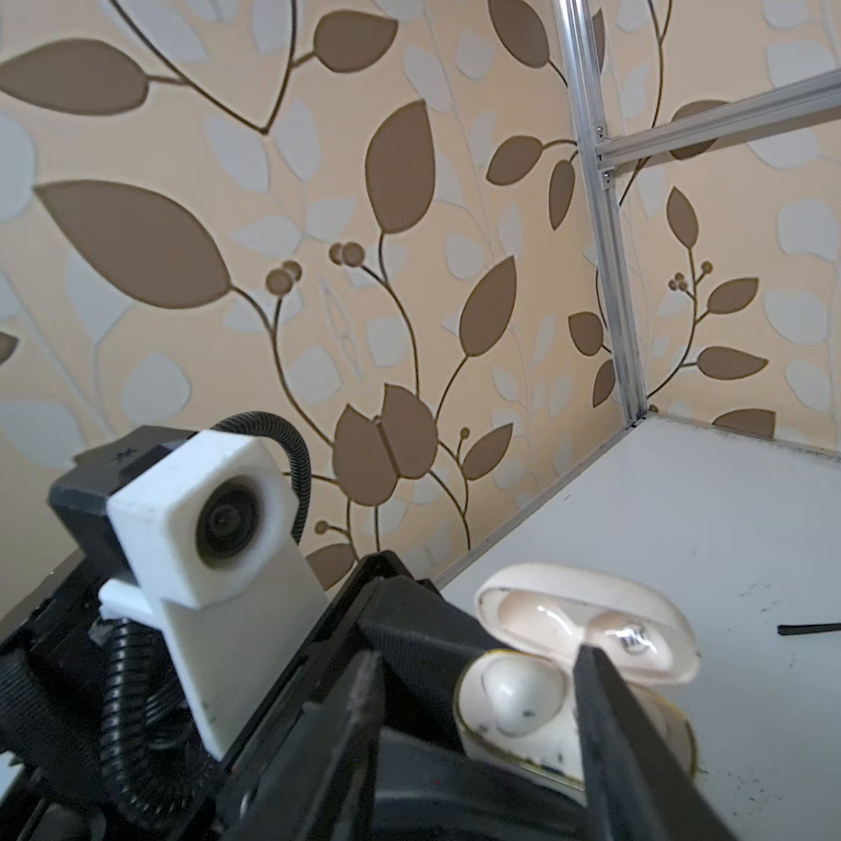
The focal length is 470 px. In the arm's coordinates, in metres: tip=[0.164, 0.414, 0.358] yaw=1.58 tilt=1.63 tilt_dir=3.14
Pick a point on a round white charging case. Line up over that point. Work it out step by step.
Round white charging case: at (549, 608)
Going straight down, the gripper lands at: (508, 762)
Offset right in the picture ~ 0.015 m
Offset up in the picture ~ 0.024 m
Picture right, in the arm's axes = (cos(yaw), sin(yaw)) = (cos(1.58), sin(1.58)) = (-0.009, 1.000)
Picture up, in the arm's axes = (-sin(yaw), cos(yaw)) = (-1.000, -0.009)
Move = offset right * picture right + offset up * picture up = 0.015 * (-0.009, 1.000) + 0.024 * (-1.000, -0.009) = (-0.024, 0.015) m
Goal = tip + move = (0.164, 0.414) + (-0.024, 0.015) = (0.140, 0.429) m
Length of the move = sqrt((-0.024)**2 + 0.015**2) = 0.028 m
Lined up to begin with (within 0.02 m)? 0.028 >= 0.02, so no
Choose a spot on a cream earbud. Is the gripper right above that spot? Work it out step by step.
Cream earbud: at (521, 681)
Going straight down, the gripper lands at: (508, 762)
Offset right in the picture ~ 0.006 m
Offset up in the picture ~ 0.010 m
Picture right, in the arm's axes = (cos(yaw), sin(yaw)) = (cos(1.58), sin(1.58)) = (-0.009, 1.000)
Picture up, in the arm's axes = (-sin(yaw), cos(yaw)) = (-1.000, -0.009)
Move = offset right * picture right + offset up * picture up = 0.006 * (-0.009, 1.000) + 0.010 * (-1.000, -0.009) = (-0.010, 0.006) m
Goal = tip + move = (0.164, 0.414) + (-0.010, 0.006) = (0.154, 0.420) m
Length of the move = sqrt((-0.010)**2 + 0.006**2) = 0.012 m
Lined up (within 0.02 m)? 0.012 < 0.02, so yes
